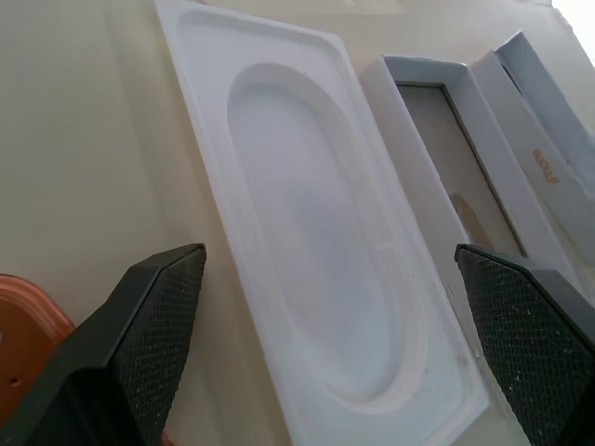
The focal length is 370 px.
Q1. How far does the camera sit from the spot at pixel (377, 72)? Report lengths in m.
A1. 0.181

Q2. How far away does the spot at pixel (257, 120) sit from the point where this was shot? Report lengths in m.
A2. 0.140

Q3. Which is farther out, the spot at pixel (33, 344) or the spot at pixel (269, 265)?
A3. spot at pixel (269, 265)

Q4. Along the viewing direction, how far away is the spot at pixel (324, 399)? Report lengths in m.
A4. 0.100

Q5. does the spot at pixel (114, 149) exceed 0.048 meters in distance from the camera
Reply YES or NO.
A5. YES.

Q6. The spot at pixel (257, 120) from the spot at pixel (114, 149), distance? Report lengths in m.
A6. 0.052

